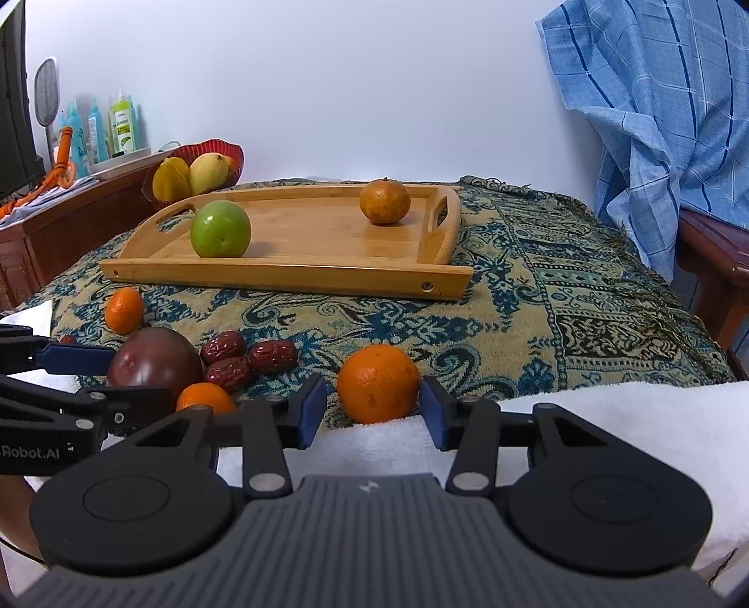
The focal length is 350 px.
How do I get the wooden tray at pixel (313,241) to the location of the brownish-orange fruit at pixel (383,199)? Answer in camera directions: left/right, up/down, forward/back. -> 70mm to the right, 45mm up, 7mm forward.
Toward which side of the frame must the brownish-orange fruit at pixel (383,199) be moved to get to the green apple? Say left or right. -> Left.
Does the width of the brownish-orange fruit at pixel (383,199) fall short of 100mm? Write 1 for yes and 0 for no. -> 1
